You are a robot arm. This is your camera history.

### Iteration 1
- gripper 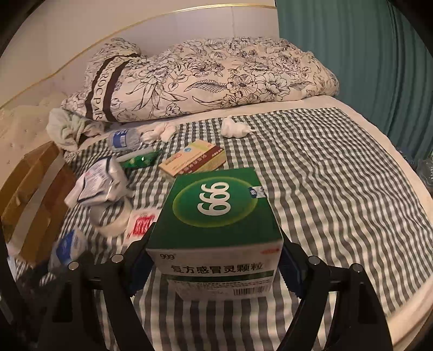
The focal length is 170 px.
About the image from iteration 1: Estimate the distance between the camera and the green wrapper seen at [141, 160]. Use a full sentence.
The distance between the camera and the green wrapper seen at [141, 160] comes out to 33.4 cm.
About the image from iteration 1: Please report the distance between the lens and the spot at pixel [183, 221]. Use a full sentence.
The camera is separated from the spot at pixel [183, 221] by 9.9 cm.

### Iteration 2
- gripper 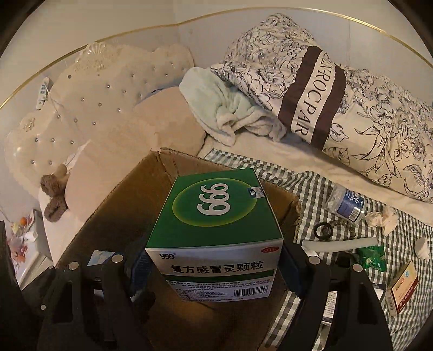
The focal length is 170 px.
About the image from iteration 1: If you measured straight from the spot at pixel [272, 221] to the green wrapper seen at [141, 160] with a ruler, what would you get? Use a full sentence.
The estimated distance from the green wrapper seen at [141, 160] to the spot at pixel [272, 221] is 32.0 cm.
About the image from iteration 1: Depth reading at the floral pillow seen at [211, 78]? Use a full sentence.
In camera coordinates, the floral pillow seen at [211, 78] has a depth of 46.3 cm.

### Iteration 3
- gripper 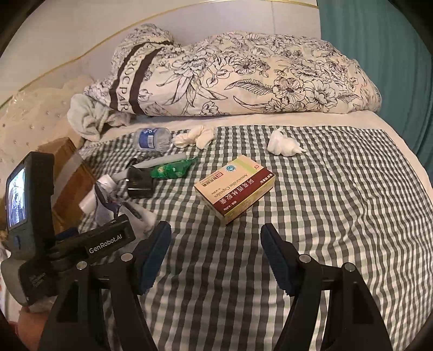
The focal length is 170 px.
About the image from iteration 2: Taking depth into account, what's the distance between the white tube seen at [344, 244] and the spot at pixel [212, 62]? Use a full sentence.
A string stretched from the white tube seen at [344, 244] to the spot at pixel [212, 62] would measure 145.8 cm.

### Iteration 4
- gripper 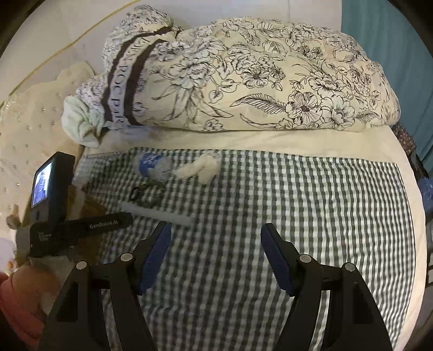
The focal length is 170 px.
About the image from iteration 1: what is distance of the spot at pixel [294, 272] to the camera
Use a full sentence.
The distance between the camera and the spot at pixel [294, 272] comes out to 6.7 cm.
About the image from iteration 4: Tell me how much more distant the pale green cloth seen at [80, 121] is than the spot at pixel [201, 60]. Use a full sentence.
The range offset of the pale green cloth seen at [80, 121] beyond the spot at pixel [201, 60] is 11.8 cm.
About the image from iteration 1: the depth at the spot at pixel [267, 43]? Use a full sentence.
Measured from the camera, the spot at pixel [267, 43] is 56.5 cm away.
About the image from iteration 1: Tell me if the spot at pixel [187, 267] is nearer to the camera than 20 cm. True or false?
true
